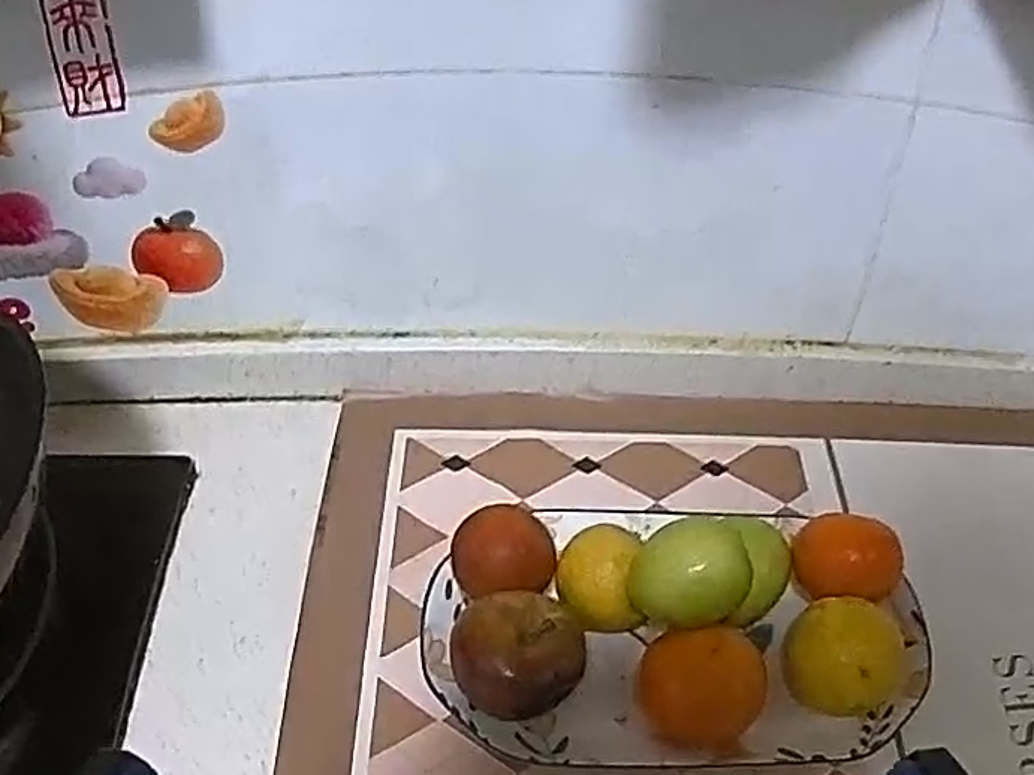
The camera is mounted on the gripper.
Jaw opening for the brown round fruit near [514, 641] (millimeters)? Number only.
65
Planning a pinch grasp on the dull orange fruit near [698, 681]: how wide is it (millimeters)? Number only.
65
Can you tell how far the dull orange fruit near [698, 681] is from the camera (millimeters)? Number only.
424
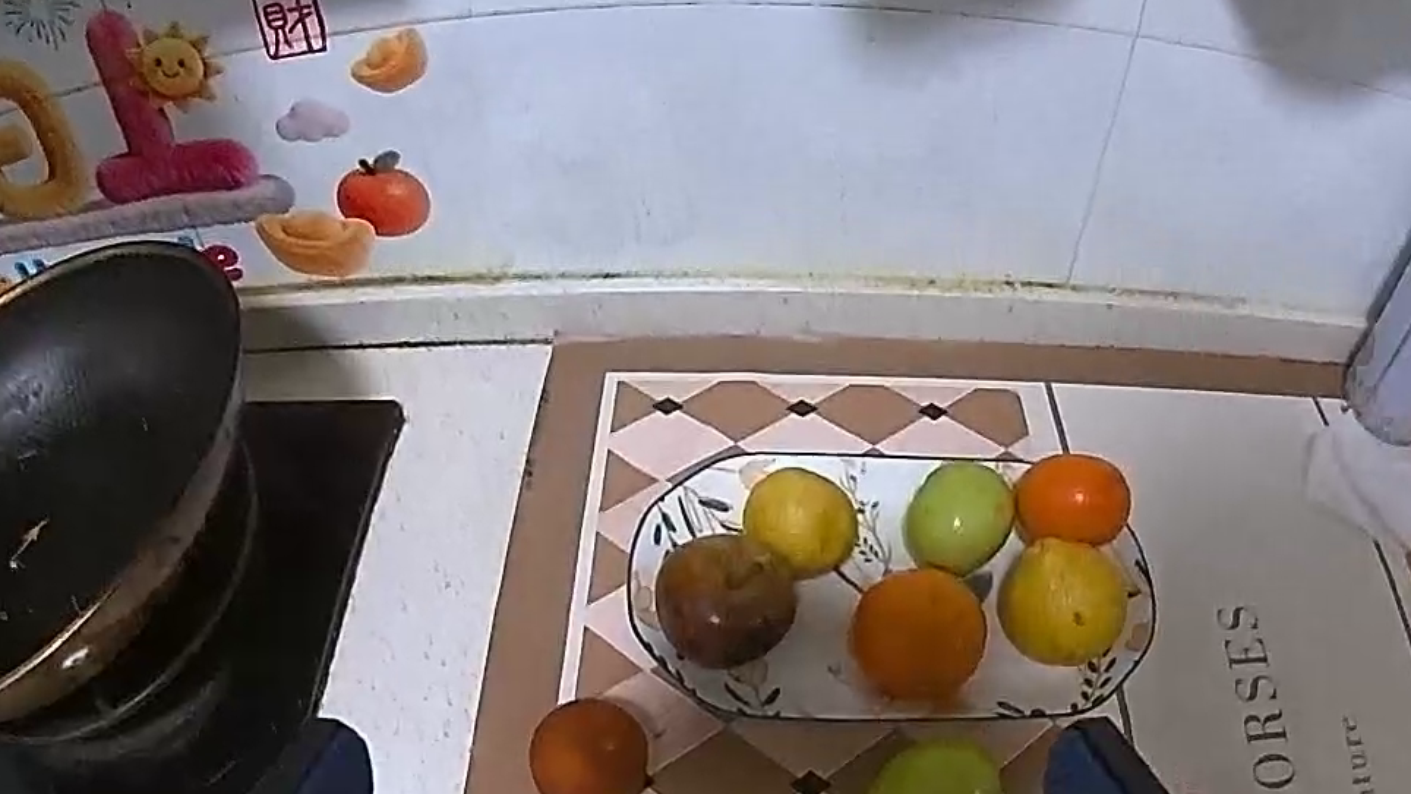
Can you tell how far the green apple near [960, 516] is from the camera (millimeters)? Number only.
435
